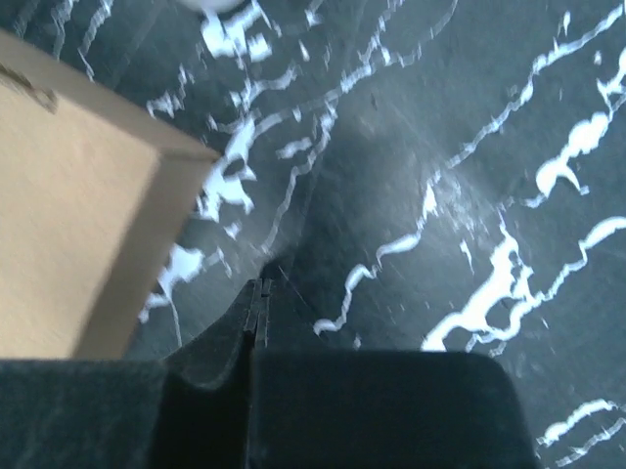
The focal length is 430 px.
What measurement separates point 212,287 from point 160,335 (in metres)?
0.030

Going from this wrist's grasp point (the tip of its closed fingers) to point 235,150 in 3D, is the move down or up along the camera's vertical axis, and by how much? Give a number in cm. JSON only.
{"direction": "up", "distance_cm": 4.9}

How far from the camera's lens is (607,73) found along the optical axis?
0.450 feet

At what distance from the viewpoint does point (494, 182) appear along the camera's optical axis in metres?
0.145

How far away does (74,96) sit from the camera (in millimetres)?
107

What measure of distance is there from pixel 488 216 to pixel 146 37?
0.440ft

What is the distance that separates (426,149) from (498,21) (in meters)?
0.044

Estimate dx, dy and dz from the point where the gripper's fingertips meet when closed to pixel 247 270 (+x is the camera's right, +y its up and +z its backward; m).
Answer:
(-0.006, 0.006, -0.008)

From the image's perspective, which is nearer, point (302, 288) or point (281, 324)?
point (281, 324)

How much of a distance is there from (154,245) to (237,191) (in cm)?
3.6

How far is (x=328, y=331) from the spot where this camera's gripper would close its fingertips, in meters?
0.030

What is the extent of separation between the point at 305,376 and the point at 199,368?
0.146ft

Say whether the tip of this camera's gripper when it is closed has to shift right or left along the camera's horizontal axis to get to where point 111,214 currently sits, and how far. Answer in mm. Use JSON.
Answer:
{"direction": "left", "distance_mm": 33}

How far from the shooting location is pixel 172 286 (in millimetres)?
160

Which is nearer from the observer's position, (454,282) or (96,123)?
(96,123)

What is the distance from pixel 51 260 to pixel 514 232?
0.467 feet

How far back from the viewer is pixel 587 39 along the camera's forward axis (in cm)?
13.6

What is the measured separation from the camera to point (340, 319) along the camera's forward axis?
156 millimetres

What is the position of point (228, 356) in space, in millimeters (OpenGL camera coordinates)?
(-16, -23, -79)

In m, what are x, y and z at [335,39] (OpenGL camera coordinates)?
(0.007, 0.065, -0.142)

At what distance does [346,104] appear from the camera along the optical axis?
0.145m

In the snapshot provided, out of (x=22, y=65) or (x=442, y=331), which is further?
(x=442, y=331)

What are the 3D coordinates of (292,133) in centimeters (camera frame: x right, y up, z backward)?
(-0.7, 3.5, -14.7)

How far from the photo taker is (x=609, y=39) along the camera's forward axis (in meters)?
0.136

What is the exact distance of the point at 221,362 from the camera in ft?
0.243
